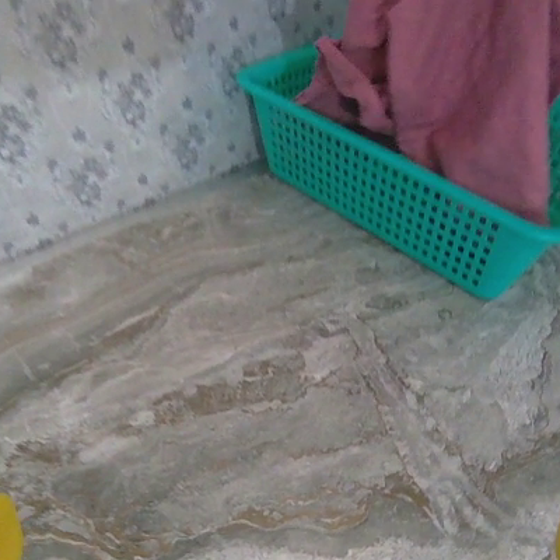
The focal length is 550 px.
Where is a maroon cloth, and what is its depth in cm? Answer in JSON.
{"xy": [455, 70], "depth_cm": 42.0}
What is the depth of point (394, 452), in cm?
37.4
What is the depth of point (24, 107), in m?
0.430
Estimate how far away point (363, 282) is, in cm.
49.5
